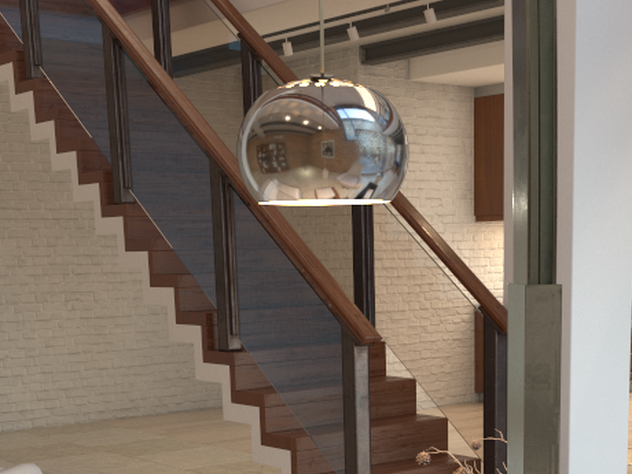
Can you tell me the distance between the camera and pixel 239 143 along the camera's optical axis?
230 centimetres

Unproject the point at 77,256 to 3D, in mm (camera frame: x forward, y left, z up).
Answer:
(10543, 2005, -187)

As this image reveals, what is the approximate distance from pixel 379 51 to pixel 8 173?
314cm

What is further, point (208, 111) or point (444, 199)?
point (444, 199)

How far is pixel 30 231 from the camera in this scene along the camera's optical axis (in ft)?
33.8

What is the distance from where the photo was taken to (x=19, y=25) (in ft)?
26.1

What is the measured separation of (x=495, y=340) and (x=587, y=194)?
0.81 m

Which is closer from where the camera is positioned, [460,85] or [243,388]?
[243,388]

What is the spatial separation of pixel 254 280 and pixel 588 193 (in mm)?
1648

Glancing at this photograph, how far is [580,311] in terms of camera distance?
223 inches

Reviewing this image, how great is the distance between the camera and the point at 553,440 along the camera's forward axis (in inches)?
18.7

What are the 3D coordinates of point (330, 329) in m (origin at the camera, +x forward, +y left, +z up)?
(5.54, -0.06, -0.41)

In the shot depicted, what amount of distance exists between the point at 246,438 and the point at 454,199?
10.3ft

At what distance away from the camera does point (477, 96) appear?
1121 cm

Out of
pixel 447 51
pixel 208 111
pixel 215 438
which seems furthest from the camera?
pixel 447 51

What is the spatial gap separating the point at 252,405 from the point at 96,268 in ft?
16.2

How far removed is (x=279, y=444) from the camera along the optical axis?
19.0 ft

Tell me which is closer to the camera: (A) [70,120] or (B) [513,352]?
(B) [513,352]

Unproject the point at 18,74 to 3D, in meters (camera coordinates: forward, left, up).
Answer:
(7.92, 1.80, 0.93)

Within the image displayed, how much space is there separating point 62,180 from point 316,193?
856cm

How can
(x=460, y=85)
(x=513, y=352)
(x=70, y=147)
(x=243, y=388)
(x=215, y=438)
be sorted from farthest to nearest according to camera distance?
1. (x=460, y=85)
2. (x=215, y=438)
3. (x=70, y=147)
4. (x=243, y=388)
5. (x=513, y=352)

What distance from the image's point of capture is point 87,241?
1061cm

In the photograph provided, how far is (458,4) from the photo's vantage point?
8.30m
